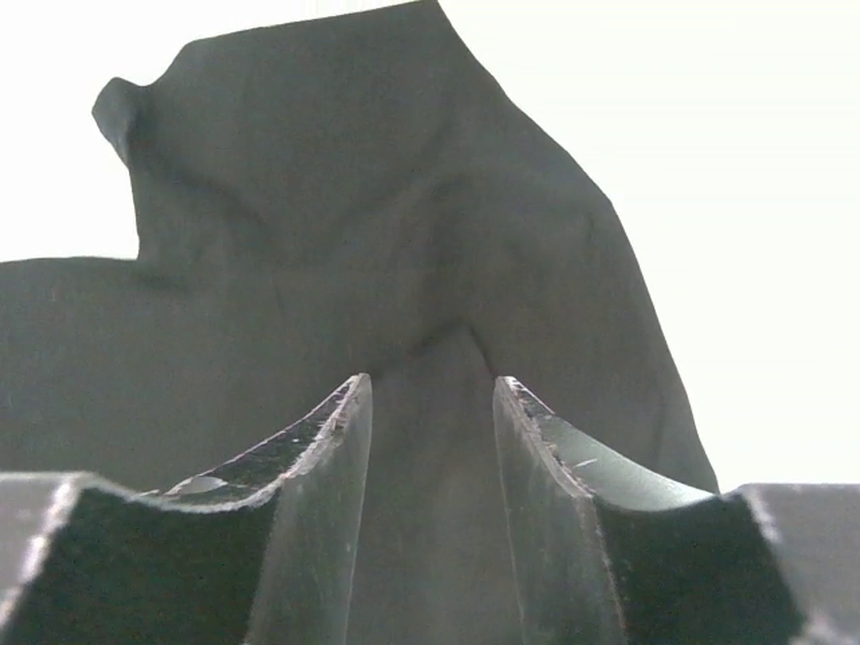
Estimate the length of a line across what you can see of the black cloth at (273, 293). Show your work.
Real size: about 33.4 cm
Opposite edges: (110, 82), (516, 607)
Size in pixels = sqrt((516 - 110)^2 + (607 - 82)^2) = 664 px
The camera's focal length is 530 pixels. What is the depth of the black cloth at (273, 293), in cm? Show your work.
Distance from the camera = focal length * real size / size in pixels = 530 * 33.4 / 664 = 26.7 cm
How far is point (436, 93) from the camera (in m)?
0.26
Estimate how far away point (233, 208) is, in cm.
26.1
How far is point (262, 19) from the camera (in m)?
0.27
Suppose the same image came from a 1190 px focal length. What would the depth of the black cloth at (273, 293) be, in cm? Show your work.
Distance from the camera = focal length * real size / size in pixels = 1190 * 33.4 / 664 = 59.9 cm
